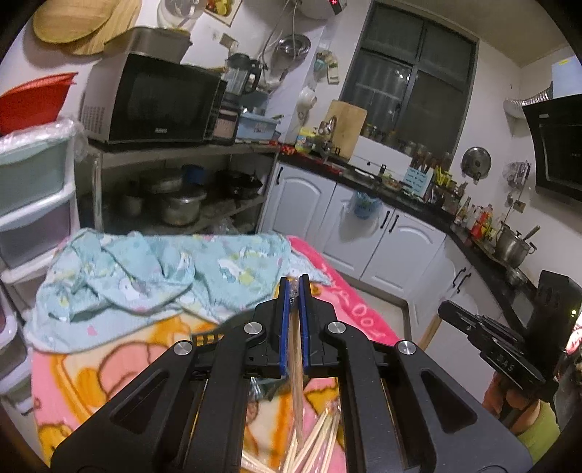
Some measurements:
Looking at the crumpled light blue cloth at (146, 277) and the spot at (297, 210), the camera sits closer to the crumpled light blue cloth at (146, 277).
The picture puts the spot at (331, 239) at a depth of 154 centimetres.
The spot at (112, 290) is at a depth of 32 centimetres.
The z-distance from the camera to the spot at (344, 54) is 151 centimetres.
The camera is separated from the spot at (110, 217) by 70 centimetres.
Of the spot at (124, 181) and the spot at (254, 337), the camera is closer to the spot at (254, 337).
